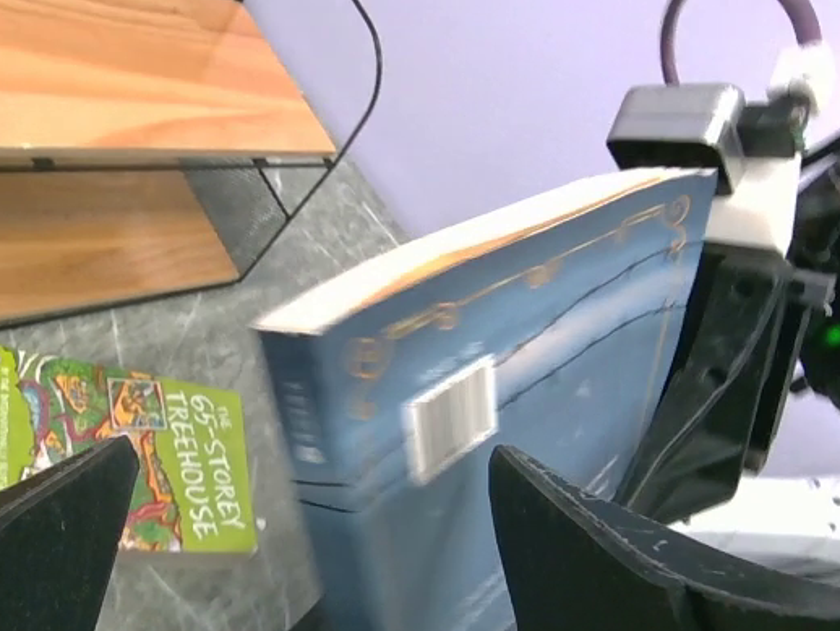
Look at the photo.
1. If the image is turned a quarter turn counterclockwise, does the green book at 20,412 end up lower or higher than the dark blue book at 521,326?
Lower
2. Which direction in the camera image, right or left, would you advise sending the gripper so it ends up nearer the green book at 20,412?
Left
